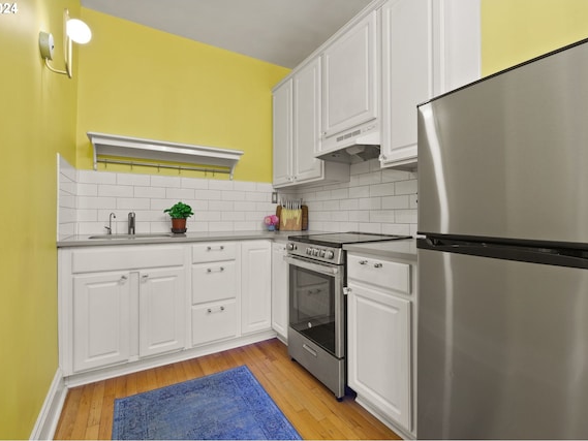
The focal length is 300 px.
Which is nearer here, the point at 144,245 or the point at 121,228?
the point at 144,245

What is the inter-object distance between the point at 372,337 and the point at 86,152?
2.57m

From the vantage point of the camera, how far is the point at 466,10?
1.47 m

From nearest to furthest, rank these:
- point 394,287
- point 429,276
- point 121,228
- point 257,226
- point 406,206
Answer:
point 429,276 → point 394,287 → point 406,206 → point 121,228 → point 257,226

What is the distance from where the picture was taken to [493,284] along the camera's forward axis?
2.73ft

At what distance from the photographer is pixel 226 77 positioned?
3.04m

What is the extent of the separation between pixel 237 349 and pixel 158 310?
0.72 meters

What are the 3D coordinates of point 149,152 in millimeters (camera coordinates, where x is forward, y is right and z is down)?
(2596, -1249, -590)

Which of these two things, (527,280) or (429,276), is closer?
(527,280)

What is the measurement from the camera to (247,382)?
194 cm

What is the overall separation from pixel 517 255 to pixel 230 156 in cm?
243

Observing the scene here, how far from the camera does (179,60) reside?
2.81 m

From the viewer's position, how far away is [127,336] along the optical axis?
2045 millimetres

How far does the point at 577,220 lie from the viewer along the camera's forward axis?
674mm

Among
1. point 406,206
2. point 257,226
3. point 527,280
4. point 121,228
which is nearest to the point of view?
point 527,280

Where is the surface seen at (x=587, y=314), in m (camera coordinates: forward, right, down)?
(0.66, 0.67, 0.22)

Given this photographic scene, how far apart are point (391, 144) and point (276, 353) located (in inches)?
70.2

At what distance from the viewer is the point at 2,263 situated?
0.97 m

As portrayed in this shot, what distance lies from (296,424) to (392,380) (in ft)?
1.85

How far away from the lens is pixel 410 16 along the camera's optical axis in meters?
1.65

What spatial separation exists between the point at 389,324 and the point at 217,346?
1530 millimetres

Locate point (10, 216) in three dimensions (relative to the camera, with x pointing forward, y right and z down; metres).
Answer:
(1.05, -0.97, -0.01)

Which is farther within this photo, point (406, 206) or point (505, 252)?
point (406, 206)
